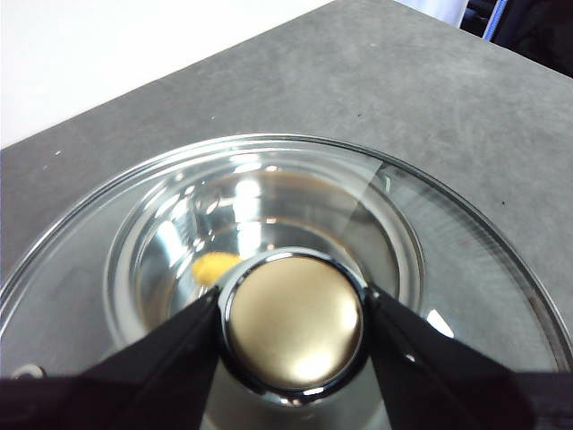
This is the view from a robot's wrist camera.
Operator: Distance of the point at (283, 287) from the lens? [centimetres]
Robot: 11.3 centimetres
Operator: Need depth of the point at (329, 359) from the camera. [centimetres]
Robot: 10.3 centimetres
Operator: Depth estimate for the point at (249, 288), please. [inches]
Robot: 4.4 inches
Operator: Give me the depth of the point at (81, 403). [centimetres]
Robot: 5.5 centimetres
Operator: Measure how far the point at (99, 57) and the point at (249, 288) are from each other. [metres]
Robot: 0.596 metres
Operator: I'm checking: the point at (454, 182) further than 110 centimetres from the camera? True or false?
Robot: false
